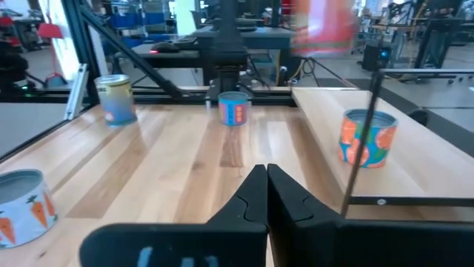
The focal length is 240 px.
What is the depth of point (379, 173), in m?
0.31
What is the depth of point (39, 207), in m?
0.27
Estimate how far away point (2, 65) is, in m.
0.63
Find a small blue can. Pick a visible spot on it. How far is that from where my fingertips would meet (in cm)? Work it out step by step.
Where the fingertips would meet: pixel (262, 175), depth ≈ 10.9 cm
Small blue can: pixel (232, 99), depth ≈ 55.3 cm
Forward = object depth - fingertip depth = 55.3 - 10.9 = 44.4 cm
Right of the fingertips ≈ -2.5 cm
Down from the fingertips ≈ -9.9 cm
Straight-line distance = √(forward² + right² + down²) = √(44.4² + (-2.5)² + (-9.9)²) = 45.6 cm
